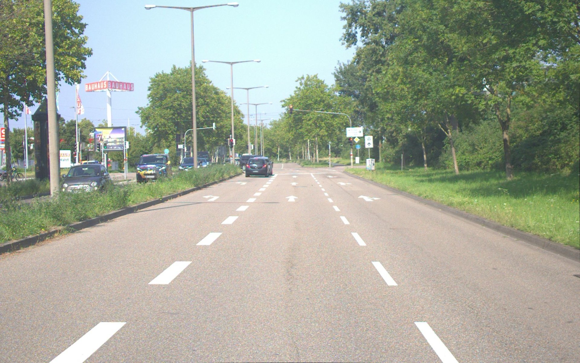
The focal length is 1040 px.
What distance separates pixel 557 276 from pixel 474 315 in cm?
408

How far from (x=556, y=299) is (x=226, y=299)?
3.77m

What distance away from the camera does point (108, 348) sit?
8.77 metres

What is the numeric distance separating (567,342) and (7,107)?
2029 inches

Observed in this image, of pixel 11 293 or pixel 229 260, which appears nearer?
pixel 11 293

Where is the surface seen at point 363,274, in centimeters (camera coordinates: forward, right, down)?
(1446, 106, 134)

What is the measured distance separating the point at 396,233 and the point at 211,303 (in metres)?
11.1

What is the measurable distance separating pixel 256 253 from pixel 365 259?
6.78ft

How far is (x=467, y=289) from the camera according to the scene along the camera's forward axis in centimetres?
1288

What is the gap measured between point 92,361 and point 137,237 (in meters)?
12.5

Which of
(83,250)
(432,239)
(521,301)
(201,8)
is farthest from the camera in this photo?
(201,8)

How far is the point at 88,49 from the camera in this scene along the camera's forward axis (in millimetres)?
53469

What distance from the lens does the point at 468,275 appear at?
14278 mm

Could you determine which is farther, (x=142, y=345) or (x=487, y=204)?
(x=487, y=204)

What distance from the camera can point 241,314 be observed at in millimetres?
10745

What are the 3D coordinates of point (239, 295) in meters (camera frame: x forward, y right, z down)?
(12.14, -0.57, 1.37)

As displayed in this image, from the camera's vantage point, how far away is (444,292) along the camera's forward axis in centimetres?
1253

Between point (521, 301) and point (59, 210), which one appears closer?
point (521, 301)

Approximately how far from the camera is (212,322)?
1026cm

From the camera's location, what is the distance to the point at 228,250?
59.1 ft

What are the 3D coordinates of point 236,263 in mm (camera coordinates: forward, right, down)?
(15900, -787, 1313)

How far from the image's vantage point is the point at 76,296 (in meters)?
11.9

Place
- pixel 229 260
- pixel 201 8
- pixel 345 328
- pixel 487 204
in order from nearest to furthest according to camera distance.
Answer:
1. pixel 345 328
2. pixel 229 260
3. pixel 487 204
4. pixel 201 8
